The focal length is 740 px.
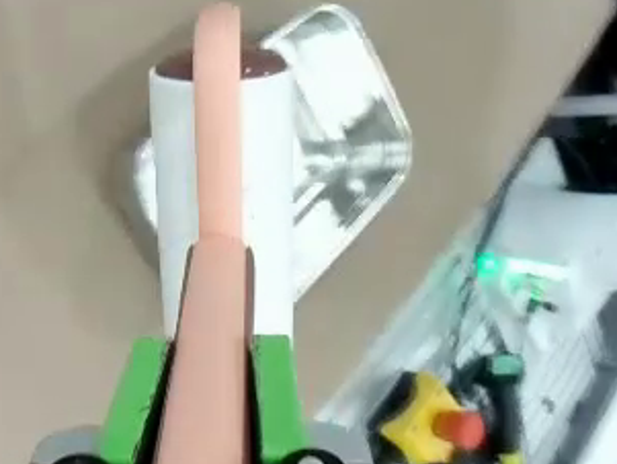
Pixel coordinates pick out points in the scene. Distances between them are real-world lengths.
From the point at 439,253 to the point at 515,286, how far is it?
0.338 metres

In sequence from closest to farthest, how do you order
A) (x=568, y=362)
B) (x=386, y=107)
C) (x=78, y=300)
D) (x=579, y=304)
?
(x=78, y=300)
(x=386, y=107)
(x=579, y=304)
(x=568, y=362)

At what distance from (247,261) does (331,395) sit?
359 millimetres

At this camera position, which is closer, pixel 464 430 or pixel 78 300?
pixel 78 300

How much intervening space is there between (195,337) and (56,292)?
25.8cm

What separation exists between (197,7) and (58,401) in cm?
24.6

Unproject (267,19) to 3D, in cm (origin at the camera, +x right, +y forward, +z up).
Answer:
(-2.5, 47.1, 13.8)

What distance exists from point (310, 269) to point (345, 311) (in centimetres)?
10.0

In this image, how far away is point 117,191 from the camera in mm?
404

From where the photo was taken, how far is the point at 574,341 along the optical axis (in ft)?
3.482

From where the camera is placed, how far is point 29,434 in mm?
373

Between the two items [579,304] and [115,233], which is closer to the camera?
[115,233]

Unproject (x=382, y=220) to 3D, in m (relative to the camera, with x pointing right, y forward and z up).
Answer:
(0.055, 0.549, 0.008)

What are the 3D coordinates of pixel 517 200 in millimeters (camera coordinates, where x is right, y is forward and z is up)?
(260, 903, 37)

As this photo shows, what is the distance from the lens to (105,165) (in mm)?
398

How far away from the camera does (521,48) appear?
677 millimetres

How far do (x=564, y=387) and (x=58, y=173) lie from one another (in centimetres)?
88.5

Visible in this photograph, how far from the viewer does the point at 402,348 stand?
80.0 centimetres

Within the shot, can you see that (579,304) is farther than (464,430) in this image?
Yes

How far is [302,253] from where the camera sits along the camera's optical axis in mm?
455

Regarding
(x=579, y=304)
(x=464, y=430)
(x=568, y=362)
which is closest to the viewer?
(x=464, y=430)

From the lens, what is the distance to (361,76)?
46.6cm

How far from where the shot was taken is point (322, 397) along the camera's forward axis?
516 millimetres
